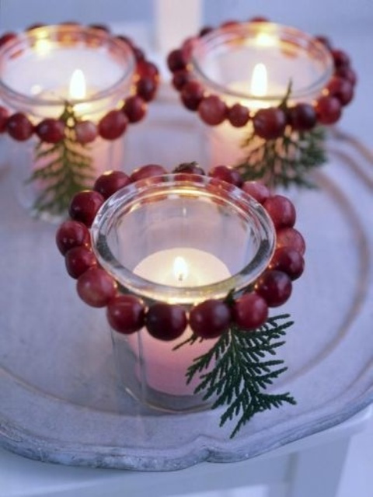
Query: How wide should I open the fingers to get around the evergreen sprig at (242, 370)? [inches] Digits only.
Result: 1.9
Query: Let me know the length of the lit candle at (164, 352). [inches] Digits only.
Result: 2.6
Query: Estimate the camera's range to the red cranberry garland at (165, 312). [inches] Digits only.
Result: 20.9
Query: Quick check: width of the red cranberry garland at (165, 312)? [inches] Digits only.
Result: 3.9
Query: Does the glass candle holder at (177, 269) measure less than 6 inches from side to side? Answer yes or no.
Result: Yes
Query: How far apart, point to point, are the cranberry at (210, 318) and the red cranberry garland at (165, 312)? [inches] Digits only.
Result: 0.7
